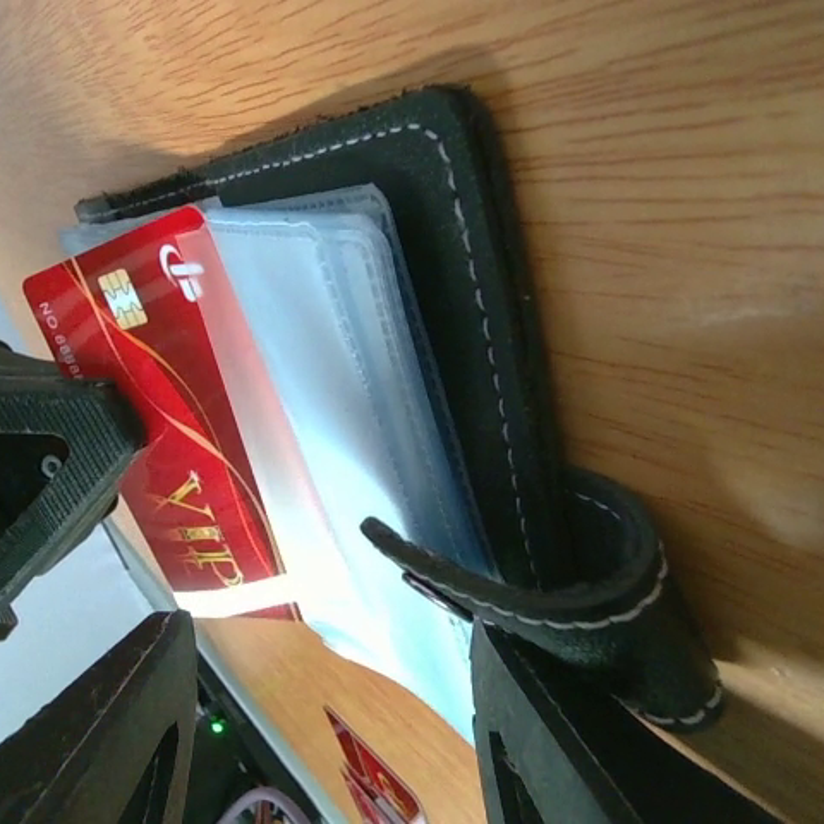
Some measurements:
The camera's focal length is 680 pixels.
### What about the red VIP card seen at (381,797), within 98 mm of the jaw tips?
no

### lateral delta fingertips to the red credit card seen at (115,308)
To be in line with the red credit card seen at (115,308), the fingertips should slide 42 mm to the left.

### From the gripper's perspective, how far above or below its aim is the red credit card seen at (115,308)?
From the hand camera's perspective, the red credit card seen at (115,308) is offset from the gripper centerline by 33 mm up.

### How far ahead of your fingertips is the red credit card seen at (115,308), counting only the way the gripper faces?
Depth-wise, along the approach, the red credit card seen at (115,308) lies in front of the fingers by 51 mm.

